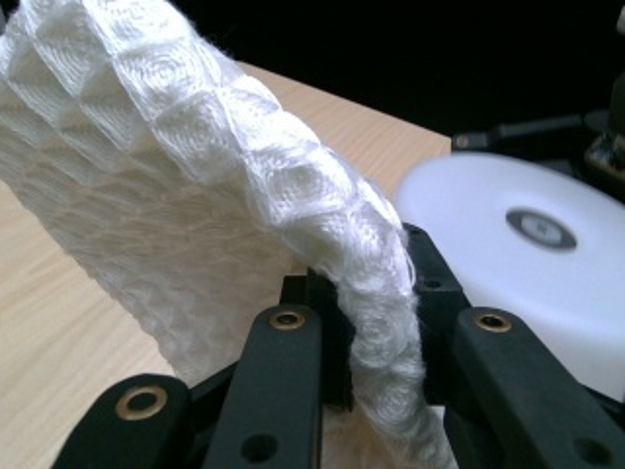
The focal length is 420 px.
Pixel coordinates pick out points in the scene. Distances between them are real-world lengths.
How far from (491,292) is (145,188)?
0.269 ft

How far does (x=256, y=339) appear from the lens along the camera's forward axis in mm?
69

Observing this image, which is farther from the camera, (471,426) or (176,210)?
(176,210)

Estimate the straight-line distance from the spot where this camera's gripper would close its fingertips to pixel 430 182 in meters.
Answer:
0.04

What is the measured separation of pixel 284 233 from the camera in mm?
74

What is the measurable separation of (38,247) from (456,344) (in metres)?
0.32

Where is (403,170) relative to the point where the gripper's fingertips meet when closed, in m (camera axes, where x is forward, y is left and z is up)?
(0.338, -0.083, 0.074)

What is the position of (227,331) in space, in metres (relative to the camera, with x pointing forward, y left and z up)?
(0.128, 0.025, -0.029)

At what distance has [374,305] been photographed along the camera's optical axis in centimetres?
7.3

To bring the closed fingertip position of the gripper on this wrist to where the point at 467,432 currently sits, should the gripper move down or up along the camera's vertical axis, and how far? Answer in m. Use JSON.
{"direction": "down", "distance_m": 0.027}

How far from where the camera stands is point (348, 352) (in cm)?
7.9

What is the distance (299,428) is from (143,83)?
0.196 feet

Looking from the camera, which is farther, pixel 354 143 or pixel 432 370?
pixel 354 143

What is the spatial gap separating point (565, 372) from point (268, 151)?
0.06 metres

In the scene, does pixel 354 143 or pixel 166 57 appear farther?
pixel 354 143

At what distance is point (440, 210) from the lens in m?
0.12

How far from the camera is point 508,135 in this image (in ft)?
0.59

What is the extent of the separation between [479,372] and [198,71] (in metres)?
0.07

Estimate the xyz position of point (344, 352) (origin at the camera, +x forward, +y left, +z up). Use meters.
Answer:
(0.081, -0.006, -0.023)

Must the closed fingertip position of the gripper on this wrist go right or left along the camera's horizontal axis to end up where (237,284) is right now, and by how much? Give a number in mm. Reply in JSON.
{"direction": "left", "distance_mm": 34}

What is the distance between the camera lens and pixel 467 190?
0.13m

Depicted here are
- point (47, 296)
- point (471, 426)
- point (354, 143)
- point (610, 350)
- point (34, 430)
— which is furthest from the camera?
point (354, 143)

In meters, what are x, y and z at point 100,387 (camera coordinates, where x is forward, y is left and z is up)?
(0.236, 0.116, -0.085)

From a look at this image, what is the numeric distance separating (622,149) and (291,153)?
0.14 m

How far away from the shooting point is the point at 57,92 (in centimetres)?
8.0

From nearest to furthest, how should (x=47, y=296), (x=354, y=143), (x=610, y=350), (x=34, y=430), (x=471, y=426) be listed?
(x=471, y=426), (x=610, y=350), (x=34, y=430), (x=47, y=296), (x=354, y=143)

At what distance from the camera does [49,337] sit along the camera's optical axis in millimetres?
256
